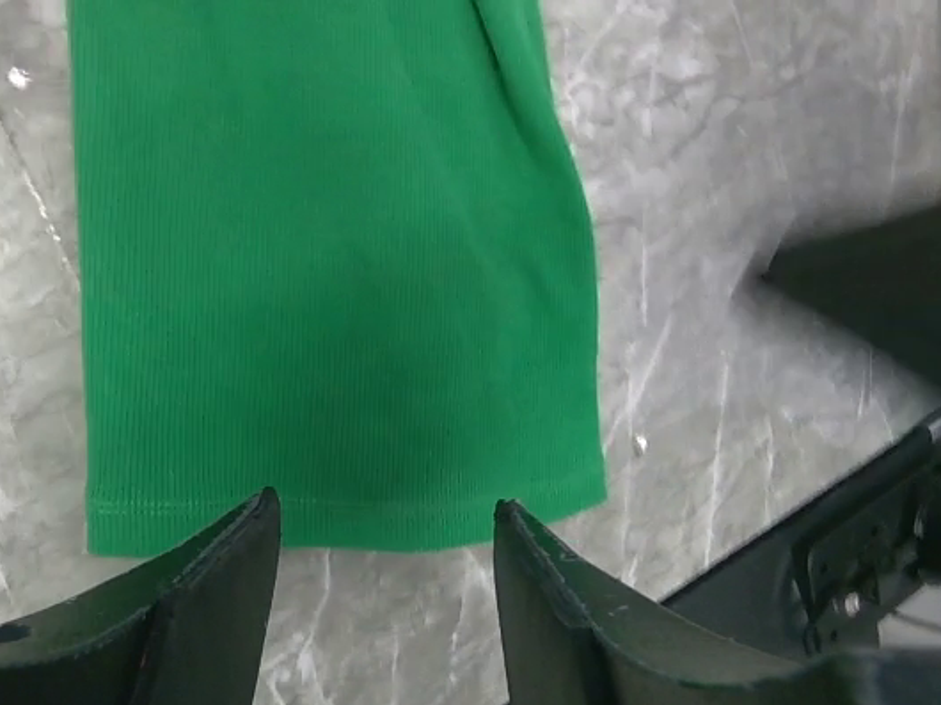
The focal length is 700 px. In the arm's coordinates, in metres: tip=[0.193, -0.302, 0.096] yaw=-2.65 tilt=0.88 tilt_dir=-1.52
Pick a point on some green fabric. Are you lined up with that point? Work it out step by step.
Green fabric: at (338, 270)
Where the gripper would land if it went straight down: (287, 463)
Error right in the image ≈ 0.017 m
Error up in the image ≈ 0.059 m
Image right, in the arm's axes = (cos(yaw), sin(yaw)) = (cos(-2.65), sin(-2.65)) = (-0.882, -0.472)
Image up, in the arm's axes = (-sin(yaw), cos(yaw)) = (0.472, -0.882)
Move = error right × image right + error up × image up = 0.017 × (-0.882, -0.472) + 0.059 × (0.472, -0.882) = (0.013, -0.060) m
Goal = tip + move = (0.193, -0.302) + (0.013, -0.060) = (0.206, -0.362) m
Length of the move = √(0.013² + (-0.060)²) = 0.061 m
Lined up (within 0.02 m)? 0.061 ≥ 0.02, so no
